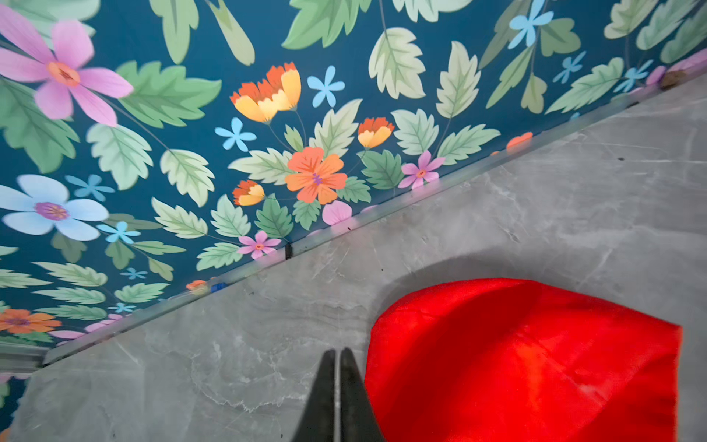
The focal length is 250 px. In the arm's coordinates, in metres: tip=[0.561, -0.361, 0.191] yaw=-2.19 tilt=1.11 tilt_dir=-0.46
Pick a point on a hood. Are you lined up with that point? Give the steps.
Hood: at (527, 363)
Going straight down, the gripper lands at: (395, 386)
Offset right in the image ≈ 0.088 m
Offset up in the image ≈ 0.007 m
Image right, in the arm's axes = (cos(yaw), sin(yaw)) = (cos(-2.19), sin(-2.19)) = (-0.580, -0.814)
Image up, in the arm's axes = (-sin(yaw), cos(yaw)) = (0.814, -0.580)
Move = offset right * image right + offset up * image up = 0.088 * (-0.580, -0.814) + 0.007 * (0.814, -0.580) = (-0.045, -0.076) m
New position = tip + move = (0.561, -0.361) + (-0.045, -0.076) = (0.516, -0.437) m
Length of the move = sqrt((-0.045)^2 + (-0.076)^2) = 0.088 m
Lined up (within 0.02 m)? 0.088 >= 0.02, so no
